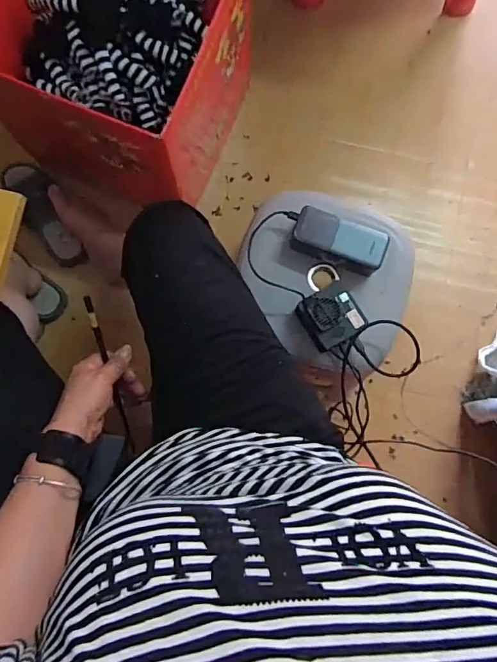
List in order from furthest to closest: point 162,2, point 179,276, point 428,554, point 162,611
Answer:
point 162,2, point 179,276, point 428,554, point 162,611

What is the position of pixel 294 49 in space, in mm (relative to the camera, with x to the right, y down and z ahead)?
(113, -685, 1145)

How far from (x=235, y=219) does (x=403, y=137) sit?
0.416m

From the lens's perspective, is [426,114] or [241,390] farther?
[426,114]

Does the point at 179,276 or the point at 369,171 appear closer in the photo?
the point at 179,276

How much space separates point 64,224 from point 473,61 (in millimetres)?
994

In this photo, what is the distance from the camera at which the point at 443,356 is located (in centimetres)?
104.3

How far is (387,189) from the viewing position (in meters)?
1.067

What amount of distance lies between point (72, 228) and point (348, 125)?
667 millimetres

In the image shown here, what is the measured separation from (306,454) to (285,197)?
430 millimetres

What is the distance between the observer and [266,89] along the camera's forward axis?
3.684ft

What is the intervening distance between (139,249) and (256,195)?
547mm

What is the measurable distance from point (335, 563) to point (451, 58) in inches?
46.83

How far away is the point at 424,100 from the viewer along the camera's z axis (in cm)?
106.1

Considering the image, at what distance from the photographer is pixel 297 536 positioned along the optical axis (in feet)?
0.948

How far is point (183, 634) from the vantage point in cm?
23.6

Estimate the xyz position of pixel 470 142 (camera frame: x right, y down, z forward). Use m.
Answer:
(0.510, -0.433, 1.081)

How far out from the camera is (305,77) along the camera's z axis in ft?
3.723

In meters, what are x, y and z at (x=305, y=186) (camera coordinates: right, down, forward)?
(0.129, -0.328, 1.070)

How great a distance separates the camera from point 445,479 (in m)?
1.002

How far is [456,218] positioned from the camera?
105.6 cm

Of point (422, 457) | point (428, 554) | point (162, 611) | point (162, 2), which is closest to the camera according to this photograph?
point (162, 611)

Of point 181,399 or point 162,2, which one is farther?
point 162,2
